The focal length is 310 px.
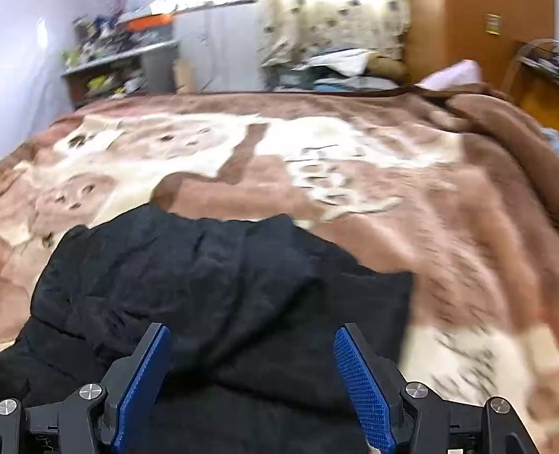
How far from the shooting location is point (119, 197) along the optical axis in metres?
0.607

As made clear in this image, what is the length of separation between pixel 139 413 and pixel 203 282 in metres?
0.258

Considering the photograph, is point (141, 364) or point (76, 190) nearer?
point (141, 364)

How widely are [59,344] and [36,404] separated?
0.298 feet

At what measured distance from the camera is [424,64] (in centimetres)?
119.2

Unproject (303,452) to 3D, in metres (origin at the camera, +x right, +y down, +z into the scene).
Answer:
(0.026, 0.201, 0.225)

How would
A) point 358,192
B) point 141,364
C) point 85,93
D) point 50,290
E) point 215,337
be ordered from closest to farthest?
point 141,364, point 215,337, point 50,290, point 358,192, point 85,93

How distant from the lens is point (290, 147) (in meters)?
0.763

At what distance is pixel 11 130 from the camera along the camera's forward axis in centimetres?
127.0

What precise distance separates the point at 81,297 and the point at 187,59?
6.695 ft

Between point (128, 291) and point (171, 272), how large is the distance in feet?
0.179

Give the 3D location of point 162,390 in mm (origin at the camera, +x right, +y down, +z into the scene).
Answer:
(-121, 171, 278)

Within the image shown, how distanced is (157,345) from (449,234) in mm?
513

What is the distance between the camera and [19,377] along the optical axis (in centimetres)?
24.7

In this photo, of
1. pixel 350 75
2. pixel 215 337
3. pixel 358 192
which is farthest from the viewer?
pixel 350 75

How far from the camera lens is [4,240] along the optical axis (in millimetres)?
492

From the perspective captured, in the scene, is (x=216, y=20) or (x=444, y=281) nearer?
(x=444, y=281)

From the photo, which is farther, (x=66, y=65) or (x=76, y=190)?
(x=66, y=65)

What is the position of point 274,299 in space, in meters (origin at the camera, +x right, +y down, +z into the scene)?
(-0.005, 0.071, 0.303)

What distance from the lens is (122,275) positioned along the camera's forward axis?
0.329 meters

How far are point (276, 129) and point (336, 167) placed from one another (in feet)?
0.916

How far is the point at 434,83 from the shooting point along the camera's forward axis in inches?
37.92

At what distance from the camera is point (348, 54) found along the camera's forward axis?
153.7 centimetres
